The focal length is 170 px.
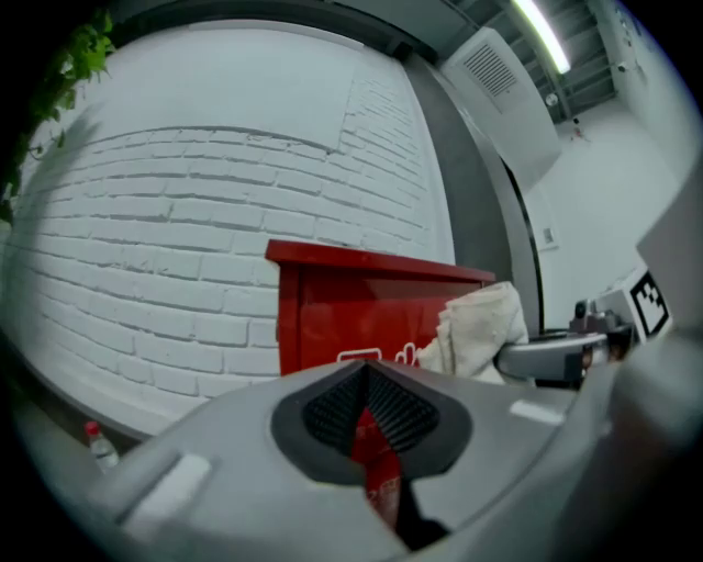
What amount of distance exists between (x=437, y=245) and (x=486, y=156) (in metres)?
0.398

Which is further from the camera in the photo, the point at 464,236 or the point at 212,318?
the point at 464,236

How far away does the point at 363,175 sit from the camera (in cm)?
47.5

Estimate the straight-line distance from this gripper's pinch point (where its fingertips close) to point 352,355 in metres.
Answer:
0.045

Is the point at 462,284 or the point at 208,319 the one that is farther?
the point at 208,319

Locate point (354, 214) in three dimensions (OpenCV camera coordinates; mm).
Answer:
(-7, -179, 442)

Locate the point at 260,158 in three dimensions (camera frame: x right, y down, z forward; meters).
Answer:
(-0.256, -0.322, 0.347)

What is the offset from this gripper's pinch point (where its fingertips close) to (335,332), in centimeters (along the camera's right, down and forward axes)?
(-2.7, -0.4, 3.7)

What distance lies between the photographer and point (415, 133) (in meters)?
0.658

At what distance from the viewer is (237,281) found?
0.304 meters

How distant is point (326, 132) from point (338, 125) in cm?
7.4

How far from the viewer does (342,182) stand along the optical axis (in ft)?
1.442

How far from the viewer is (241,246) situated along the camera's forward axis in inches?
12.35

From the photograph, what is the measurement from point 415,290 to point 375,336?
7.5cm

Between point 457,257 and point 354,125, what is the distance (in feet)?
2.069

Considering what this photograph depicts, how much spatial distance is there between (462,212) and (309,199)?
1.723ft

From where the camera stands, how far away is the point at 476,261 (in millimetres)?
468

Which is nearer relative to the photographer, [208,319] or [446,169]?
[208,319]

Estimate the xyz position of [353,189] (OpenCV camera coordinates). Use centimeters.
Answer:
(-1.1, -26.4, 45.2)

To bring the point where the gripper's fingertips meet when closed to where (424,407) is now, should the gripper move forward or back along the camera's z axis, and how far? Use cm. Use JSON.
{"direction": "back", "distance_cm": 5.9}

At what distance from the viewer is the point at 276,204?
1.166 ft

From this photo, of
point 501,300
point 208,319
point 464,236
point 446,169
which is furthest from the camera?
point 446,169

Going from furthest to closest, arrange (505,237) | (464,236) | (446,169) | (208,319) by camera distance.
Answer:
(446,169), (464,236), (505,237), (208,319)

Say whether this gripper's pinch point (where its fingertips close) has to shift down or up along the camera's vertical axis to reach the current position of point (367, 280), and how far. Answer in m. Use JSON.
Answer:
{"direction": "up", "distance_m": 0.052}

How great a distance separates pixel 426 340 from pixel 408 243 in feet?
1.260

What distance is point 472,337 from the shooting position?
0.104 meters

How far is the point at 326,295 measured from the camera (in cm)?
15.0
